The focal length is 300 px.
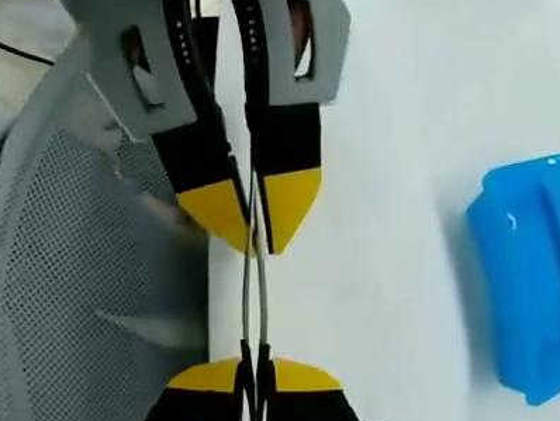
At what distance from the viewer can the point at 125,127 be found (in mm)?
79

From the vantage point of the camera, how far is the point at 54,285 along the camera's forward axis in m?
0.16

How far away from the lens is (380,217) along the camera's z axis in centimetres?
22.4

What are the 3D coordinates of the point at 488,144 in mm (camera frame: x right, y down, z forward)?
(201, -63, 229)

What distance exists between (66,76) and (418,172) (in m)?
0.30

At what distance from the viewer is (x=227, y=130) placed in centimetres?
27.9

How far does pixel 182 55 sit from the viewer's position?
7.3 cm

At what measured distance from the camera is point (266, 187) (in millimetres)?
100

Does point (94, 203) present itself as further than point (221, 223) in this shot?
Yes

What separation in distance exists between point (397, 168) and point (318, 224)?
8.4 cm

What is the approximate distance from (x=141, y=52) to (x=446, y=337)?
24.3 cm

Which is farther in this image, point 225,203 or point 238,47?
point 238,47

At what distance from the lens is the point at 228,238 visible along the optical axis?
0.365 ft

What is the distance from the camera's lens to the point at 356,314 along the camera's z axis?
0.20 metres

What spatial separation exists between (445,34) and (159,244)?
40.6 centimetres

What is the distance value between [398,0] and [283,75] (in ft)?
1.30

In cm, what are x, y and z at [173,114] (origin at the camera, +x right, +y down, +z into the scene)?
(-3.1, -2.8, 8.0)

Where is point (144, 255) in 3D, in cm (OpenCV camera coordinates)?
(-11.0, 3.7, 22.3)

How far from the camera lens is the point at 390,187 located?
0.759 feet

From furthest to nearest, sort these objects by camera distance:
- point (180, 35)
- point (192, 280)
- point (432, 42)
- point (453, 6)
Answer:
1. point (453, 6)
2. point (432, 42)
3. point (192, 280)
4. point (180, 35)

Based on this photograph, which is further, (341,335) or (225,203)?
(341,335)

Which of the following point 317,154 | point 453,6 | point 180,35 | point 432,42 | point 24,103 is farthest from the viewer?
point 453,6

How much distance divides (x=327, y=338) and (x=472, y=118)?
244mm
